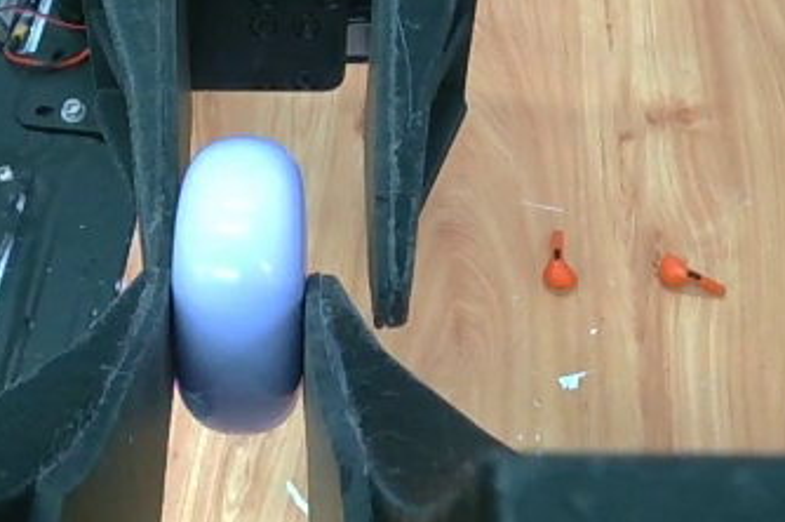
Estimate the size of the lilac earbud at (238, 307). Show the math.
True span ≈ 4.6 cm
Edge pixels: (238, 137), (238, 431)
Span in pixels = 431 - 137 = 294 px
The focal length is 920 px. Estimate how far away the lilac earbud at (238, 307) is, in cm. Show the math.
Depth = focal length × true span / span in pixels = 920 × 4.6 / 294 = 14.4 cm
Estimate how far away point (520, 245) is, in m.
0.470
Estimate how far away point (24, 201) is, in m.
0.492
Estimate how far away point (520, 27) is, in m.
0.539
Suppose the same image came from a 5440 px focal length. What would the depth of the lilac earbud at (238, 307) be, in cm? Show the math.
Depth = focal length × true span / span in pixels = 5440 × 4.6 / 294 = 85.1 cm
